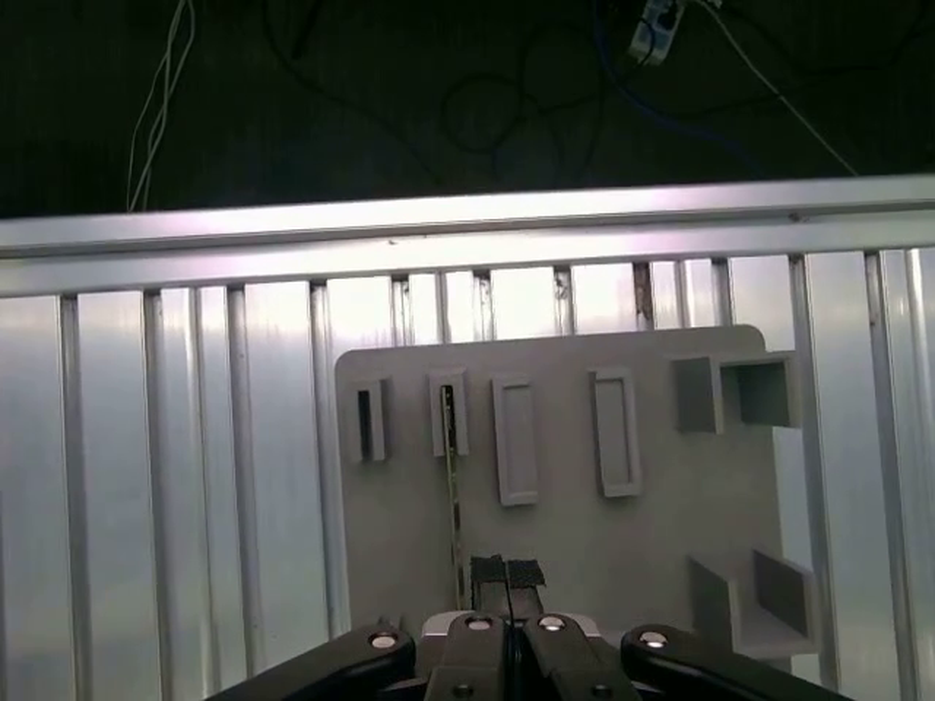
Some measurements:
How must the grey plastic holder plate at (696, 492) translate in the camera frame (left/right, up/down, forward/back) to arrive where the grey plastic holder block at (611, 383) is?
A: left by 4 cm, up by 5 cm, back by 1 cm
B: right by 4 cm, up by 5 cm, back by 1 cm
C: right by 4 cm, down by 5 cm, back by 1 cm
D: left by 4 cm, down by 5 cm, back by 1 cm
A
Is the measured width of the grey plastic holder block at (611, 383) above 0.8 cm?
A: No
B: Yes
B
